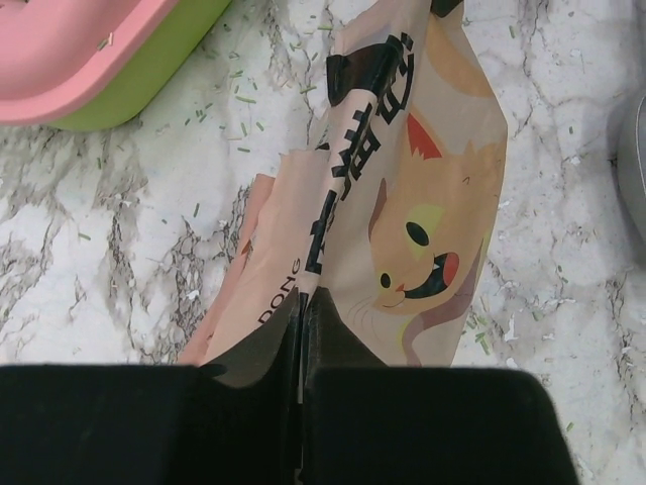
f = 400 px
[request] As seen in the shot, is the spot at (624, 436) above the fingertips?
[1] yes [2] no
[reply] 2
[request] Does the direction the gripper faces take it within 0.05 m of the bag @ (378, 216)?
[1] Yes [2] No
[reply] 1
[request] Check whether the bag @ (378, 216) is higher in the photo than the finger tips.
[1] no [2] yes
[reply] 2
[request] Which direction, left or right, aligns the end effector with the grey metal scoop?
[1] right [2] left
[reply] 1
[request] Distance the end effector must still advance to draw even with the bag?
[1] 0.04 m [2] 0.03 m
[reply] 2
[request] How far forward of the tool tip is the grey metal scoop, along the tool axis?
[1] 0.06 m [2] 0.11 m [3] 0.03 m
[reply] 2
